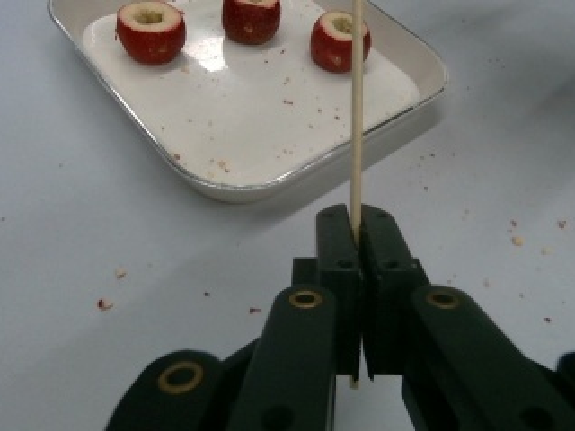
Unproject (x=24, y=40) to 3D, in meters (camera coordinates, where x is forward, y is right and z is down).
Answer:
(0.189, -0.123, -0.082)

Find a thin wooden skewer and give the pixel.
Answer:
[356, 117]

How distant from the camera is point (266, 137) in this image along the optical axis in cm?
17.1

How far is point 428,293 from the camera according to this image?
0.069 metres

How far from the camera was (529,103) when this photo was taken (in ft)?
0.719

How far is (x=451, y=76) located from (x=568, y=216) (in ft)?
0.335

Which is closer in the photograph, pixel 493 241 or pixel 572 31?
pixel 493 241

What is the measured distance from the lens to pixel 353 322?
0.076 metres

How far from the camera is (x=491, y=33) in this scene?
25.8 cm

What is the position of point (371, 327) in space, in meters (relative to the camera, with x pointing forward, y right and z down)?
(0.077, 0.017, 0.022)

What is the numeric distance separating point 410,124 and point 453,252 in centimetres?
7.3

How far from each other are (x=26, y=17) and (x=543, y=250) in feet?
0.872

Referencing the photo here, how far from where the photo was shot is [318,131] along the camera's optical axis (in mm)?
177

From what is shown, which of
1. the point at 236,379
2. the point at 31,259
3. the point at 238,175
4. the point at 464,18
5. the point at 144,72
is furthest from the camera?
the point at 464,18

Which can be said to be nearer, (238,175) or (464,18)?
(238,175)

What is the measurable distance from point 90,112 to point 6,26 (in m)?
0.072

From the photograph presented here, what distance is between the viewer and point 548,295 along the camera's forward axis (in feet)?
0.485

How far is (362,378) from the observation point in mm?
116
